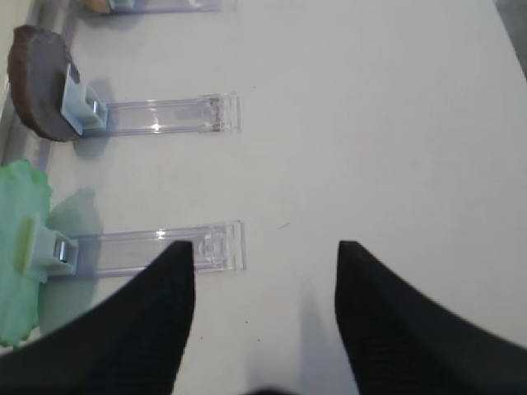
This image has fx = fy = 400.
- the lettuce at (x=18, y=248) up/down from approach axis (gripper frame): Down: 6.6 centimeters.
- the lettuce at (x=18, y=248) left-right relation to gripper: Left.
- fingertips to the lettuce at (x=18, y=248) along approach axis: 12.5 centimeters.
